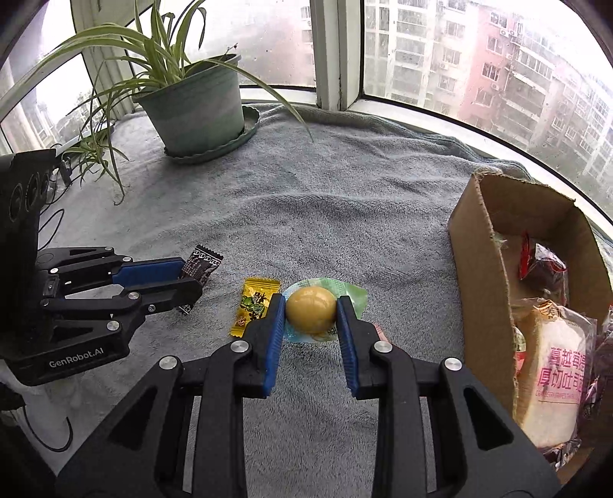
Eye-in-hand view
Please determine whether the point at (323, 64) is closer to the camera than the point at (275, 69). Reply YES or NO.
YES.
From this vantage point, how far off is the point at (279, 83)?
34.3 cm.
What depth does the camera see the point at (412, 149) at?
24.9 cm.
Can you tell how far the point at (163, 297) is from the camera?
12.0 cm.
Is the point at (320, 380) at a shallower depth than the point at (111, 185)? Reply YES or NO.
YES.
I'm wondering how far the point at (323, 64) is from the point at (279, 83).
13.8 cm.
